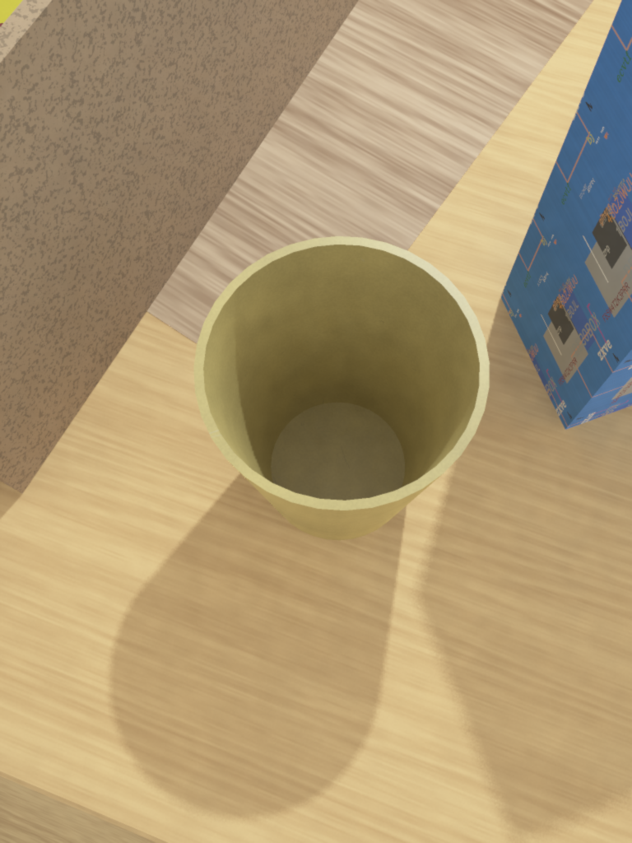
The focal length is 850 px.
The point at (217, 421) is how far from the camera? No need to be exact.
0.27m
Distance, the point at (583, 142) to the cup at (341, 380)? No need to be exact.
0.13m
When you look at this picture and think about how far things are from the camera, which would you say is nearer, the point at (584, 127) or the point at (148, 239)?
the point at (584, 127)
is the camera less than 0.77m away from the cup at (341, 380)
yes
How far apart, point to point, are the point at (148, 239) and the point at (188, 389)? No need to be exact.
0.07m
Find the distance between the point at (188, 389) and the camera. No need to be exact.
0.38m
